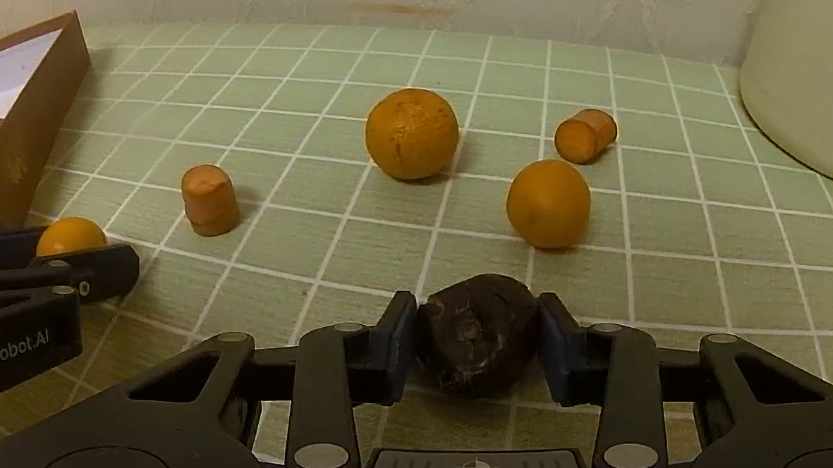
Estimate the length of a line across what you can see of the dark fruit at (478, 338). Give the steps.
Real size ≈ 3.2 cm
Edge pixels: (478, 275), (478, 396)
Size in pixels = 396 − 275 = 121 px
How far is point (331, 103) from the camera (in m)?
0.279
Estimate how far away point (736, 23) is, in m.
0.331
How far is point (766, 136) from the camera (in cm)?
26.9
